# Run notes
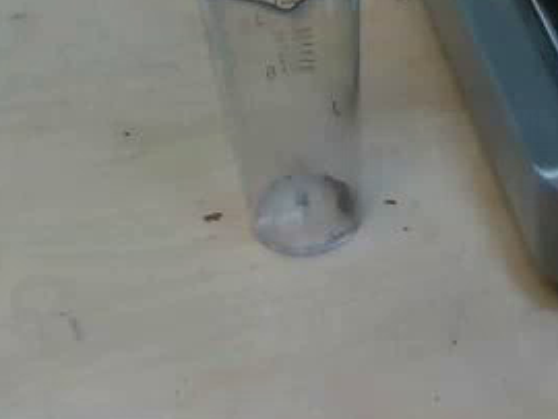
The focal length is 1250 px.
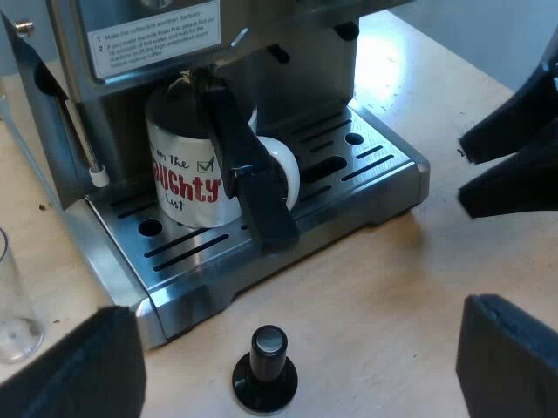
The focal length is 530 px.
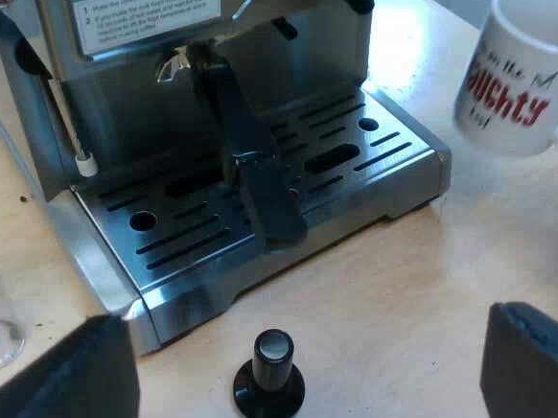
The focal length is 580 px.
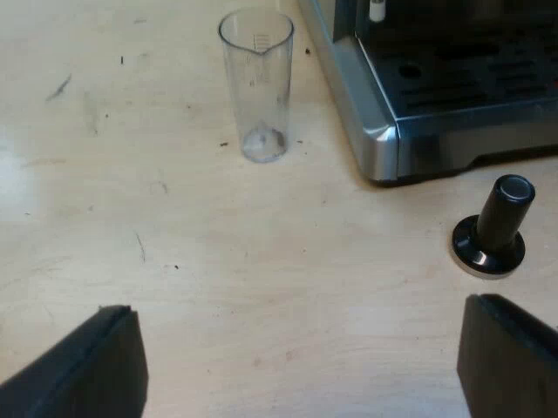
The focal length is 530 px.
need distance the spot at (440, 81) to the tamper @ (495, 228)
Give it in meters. 0.131
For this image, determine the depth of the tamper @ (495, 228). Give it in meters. 0.347
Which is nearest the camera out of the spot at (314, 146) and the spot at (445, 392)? spot at (445, 392)
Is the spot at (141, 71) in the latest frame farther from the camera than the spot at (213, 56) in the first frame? yes
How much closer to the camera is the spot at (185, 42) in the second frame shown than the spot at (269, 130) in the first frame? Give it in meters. 0.133
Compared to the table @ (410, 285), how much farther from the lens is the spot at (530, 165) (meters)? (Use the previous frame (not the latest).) 0.113
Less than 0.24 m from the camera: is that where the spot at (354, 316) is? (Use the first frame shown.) no
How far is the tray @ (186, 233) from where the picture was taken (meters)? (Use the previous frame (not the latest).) 0.421
